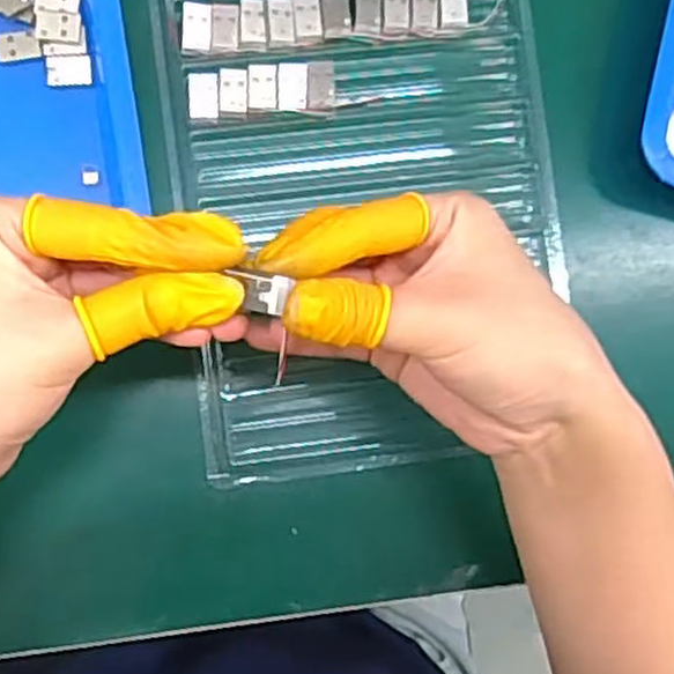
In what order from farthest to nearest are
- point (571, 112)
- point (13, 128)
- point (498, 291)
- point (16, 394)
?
point (571, 112) > point (13, 128) > point (498, 291) > point (16, 394)

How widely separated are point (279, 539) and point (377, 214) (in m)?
0.156

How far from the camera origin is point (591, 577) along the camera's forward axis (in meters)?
0.304

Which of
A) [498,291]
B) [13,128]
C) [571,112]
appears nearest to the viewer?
[498,291]

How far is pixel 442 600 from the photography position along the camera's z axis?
1.877 ft

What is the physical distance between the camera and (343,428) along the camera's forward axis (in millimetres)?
365

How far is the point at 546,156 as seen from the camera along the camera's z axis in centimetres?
38.8

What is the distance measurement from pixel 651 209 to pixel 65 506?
0.963 ft

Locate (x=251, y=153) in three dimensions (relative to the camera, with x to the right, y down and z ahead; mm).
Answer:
(-37, -78, 362)

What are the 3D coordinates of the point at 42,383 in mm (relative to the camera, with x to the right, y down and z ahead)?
(-85, 13, 238)

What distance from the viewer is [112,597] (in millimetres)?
349

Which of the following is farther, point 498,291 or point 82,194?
point 82,194

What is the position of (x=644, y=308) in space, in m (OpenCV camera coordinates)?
(0.136, -0.012, 0.399)

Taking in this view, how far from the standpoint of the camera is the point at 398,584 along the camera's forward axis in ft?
1.210

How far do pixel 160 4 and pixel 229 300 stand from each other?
17.7 centimetres

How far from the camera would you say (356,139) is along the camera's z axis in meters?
0.368

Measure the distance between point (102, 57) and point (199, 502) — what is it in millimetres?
187

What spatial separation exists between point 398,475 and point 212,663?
0.110m

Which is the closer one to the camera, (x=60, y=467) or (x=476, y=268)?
(x=476, y=268)

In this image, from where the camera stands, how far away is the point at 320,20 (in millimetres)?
368

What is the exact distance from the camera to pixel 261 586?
1.175 ft

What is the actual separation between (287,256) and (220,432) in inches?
4.94

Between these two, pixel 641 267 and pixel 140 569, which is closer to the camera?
pixel 140 569
